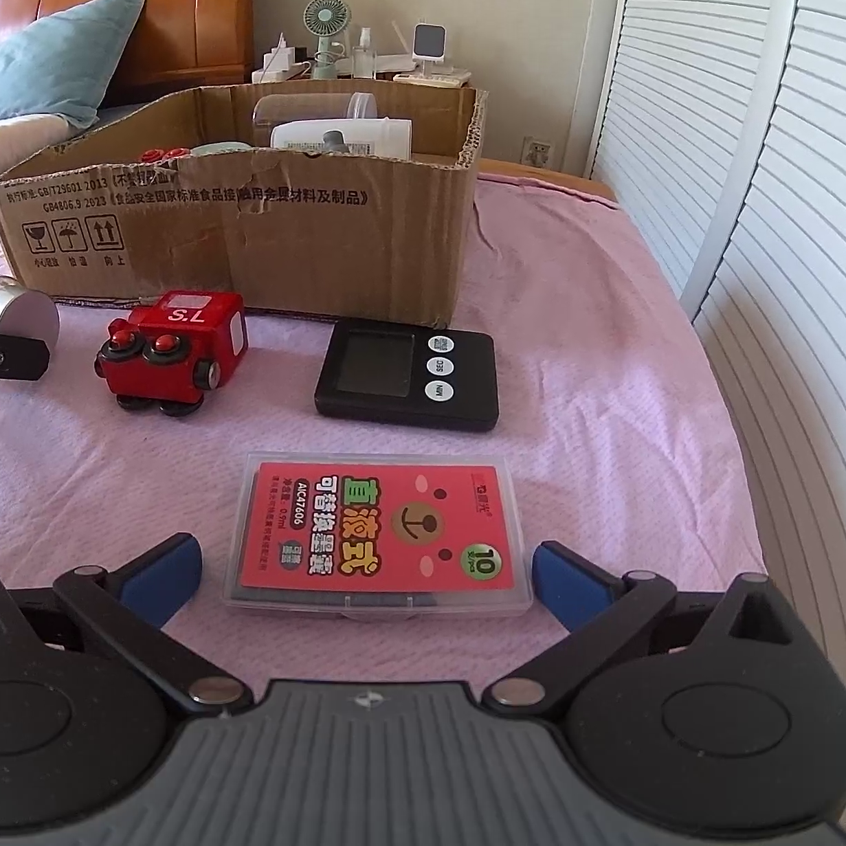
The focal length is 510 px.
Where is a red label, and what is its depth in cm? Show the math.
Position in the image: (326, 528)
Opposite edges: (246, 525), (506, 531)
Size in the image = √((506 − 246)² + (531 − 525)²) = 260 px
Real size ≈ 7.9 cm
Distance = focal length × real size ÷ size in the image = 510 × 7.9 ÷ 260 = 15.5 cm
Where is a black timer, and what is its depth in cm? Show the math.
Position in the image: (387, 372)
Opposite edges: (323, 365), (496, 385)
Size in the image = √((496 − 323)² + (385 − 365)²) = 174 px
Real size ≈ 6.8 cm
Distance = focal length × real size ÷ size in the image = 510 × 6.8 ÷ 174 = 19.9 cm
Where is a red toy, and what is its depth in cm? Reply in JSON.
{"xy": [177, 348], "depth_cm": 17.7}
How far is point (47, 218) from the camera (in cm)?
20.6
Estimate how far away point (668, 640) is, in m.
0.074
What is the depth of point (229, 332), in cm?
19.6
